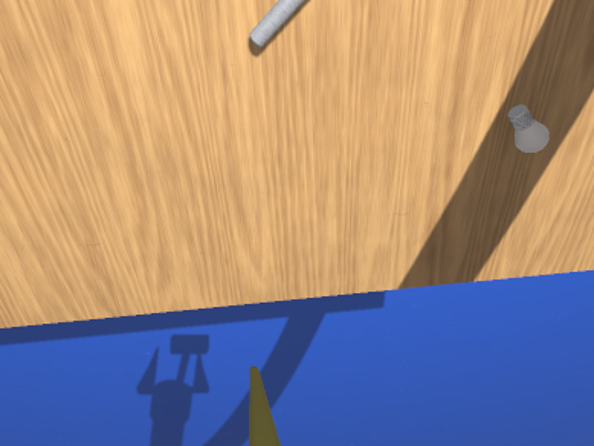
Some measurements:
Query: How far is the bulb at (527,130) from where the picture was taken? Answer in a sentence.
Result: I'd say 38.3cm.
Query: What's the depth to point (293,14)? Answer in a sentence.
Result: I'd estimate 33.0cm.
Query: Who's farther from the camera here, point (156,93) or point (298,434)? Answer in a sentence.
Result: I'd go with point (298,434).
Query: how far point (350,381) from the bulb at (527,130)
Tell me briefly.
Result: Roughly 135.9cm.
